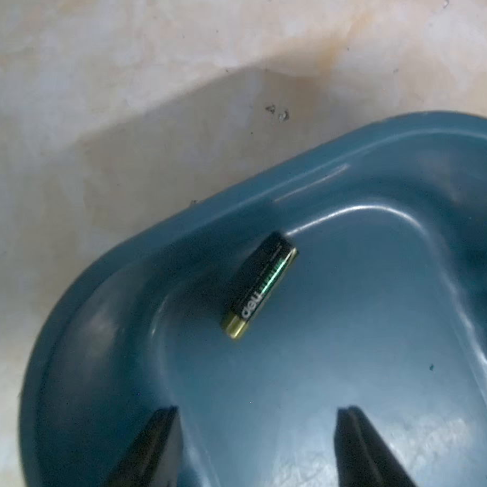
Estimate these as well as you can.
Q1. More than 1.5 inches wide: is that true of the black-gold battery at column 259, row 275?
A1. No.

